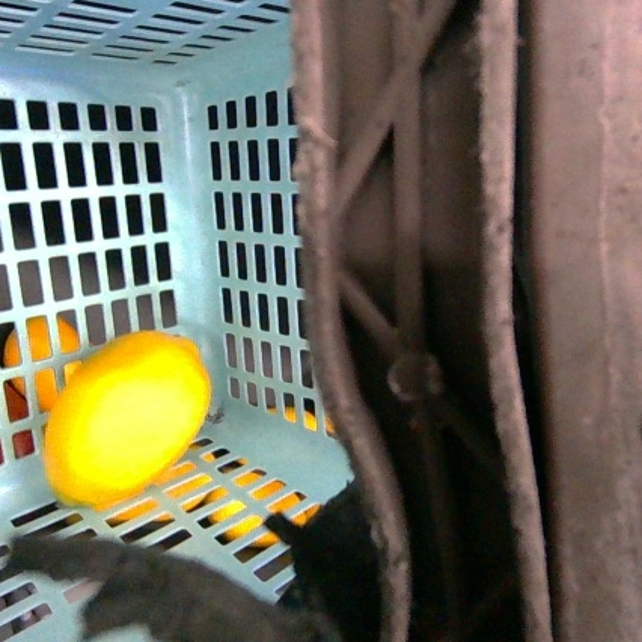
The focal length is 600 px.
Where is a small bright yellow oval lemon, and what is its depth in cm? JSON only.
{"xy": [131, 409], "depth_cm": 29.2}
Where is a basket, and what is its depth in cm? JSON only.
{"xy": [109, 118], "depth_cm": 30.2}
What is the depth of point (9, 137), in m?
0.273
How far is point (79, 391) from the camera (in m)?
0.288
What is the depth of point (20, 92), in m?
0.270
